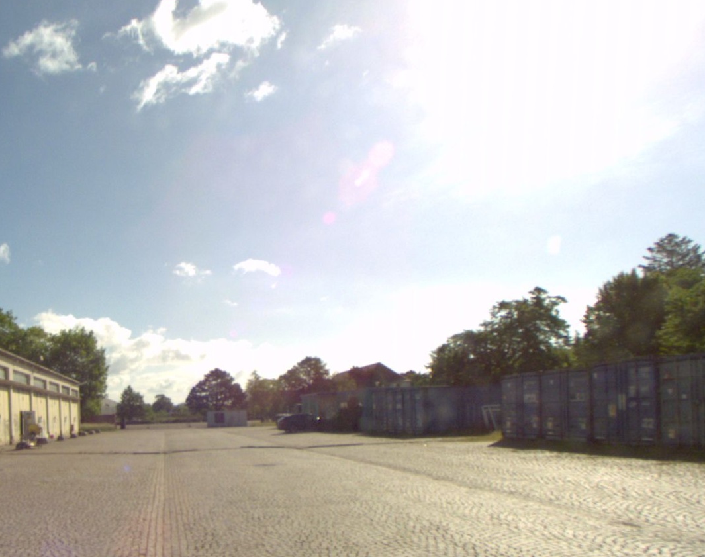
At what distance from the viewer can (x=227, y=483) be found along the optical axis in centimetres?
1356

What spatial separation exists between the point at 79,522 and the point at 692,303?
43.0m

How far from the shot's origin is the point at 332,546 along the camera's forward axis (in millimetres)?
7173

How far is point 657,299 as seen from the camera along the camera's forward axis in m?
60.1

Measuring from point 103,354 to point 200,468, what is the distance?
180 feet

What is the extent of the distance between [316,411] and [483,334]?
2417 centimetres

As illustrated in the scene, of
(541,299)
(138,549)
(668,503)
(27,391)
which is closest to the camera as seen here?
(138,549)

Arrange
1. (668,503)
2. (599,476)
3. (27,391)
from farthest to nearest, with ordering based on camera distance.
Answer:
(27,391) → (599,476) → (668,503)

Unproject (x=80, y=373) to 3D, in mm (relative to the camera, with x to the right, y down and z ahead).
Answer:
(-31066, 9789, 64482)

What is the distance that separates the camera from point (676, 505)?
10.7m

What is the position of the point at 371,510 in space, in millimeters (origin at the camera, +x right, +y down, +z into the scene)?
(320, 3683, 9785)

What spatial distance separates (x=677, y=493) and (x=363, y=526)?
6.25m

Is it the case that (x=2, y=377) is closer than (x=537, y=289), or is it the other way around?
(x=2, y=377)

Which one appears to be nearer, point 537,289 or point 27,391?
point 27,391

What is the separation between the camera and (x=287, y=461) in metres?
19.5

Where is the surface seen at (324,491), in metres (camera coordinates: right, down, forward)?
(-0.52, 4.20, 11.99)

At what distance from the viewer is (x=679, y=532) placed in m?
8.75

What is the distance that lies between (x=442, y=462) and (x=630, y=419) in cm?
606

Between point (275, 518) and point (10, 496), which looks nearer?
point (275, 518)

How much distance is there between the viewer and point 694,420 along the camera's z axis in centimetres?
1888

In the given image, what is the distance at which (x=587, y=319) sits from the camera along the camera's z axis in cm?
6215

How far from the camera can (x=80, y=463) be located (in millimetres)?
19028

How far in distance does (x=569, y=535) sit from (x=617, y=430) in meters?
13.7
